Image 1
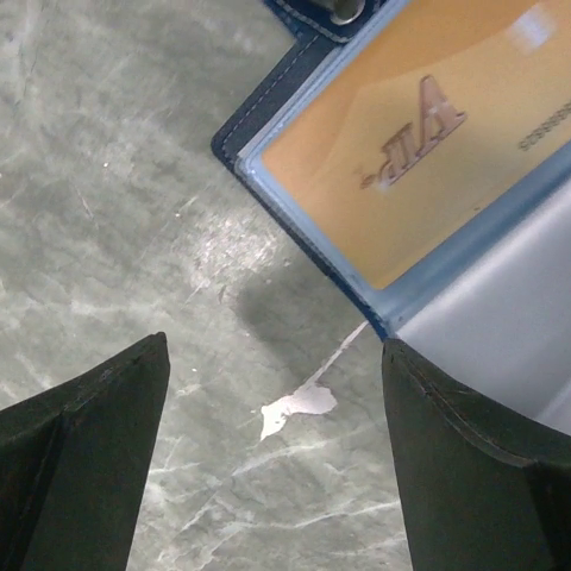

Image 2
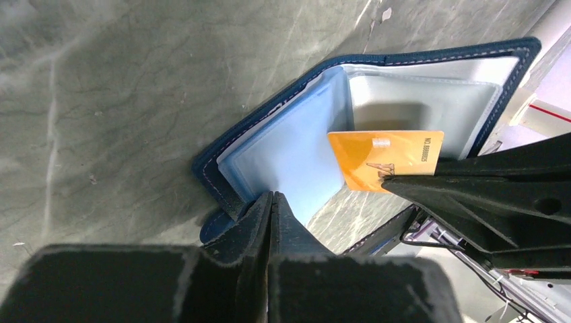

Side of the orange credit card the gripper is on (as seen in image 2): left
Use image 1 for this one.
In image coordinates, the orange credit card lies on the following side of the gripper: right.
